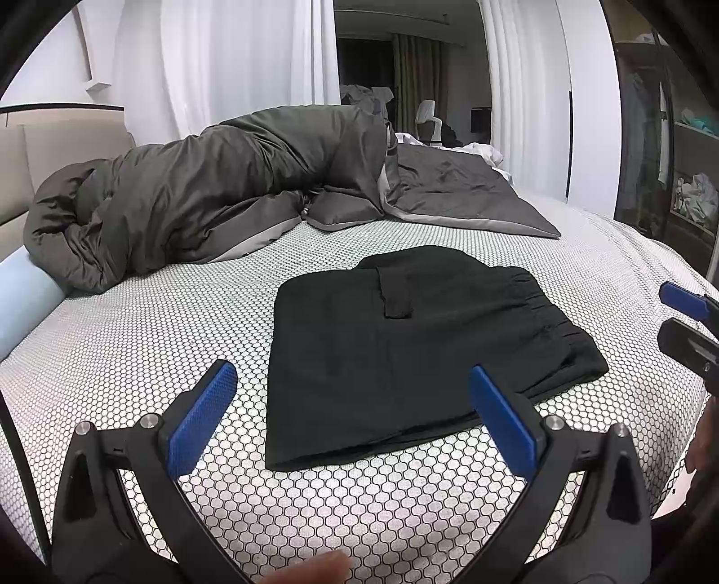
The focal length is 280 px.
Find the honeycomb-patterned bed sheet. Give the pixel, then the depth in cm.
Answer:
(157, 324), 35.8 cm

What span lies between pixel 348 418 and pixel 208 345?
212 millimetres

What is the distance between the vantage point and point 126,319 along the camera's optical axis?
1.195 feet

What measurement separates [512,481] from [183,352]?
1.240ft

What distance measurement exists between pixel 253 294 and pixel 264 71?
178.3cm

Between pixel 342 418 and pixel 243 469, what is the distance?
0.305ft

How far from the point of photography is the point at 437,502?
149 millimetres

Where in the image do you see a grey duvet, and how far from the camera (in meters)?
[202,198], 0.537 meters

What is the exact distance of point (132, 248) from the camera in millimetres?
471

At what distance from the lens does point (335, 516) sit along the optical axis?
0.145 meters

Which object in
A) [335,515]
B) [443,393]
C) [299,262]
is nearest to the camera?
[335,515]

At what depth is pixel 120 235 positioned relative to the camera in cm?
44.8

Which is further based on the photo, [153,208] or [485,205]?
[485,205]

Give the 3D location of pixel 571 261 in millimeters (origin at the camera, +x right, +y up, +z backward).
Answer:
(505, 67, -490)

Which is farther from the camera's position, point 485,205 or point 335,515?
point 485,205

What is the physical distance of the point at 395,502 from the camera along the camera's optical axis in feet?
0.503

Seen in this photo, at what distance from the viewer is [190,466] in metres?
0.062

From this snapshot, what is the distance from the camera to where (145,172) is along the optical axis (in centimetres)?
47.6

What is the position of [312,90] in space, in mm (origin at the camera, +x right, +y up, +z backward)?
(-271, 1377, -1548)

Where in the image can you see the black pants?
[405, 351]
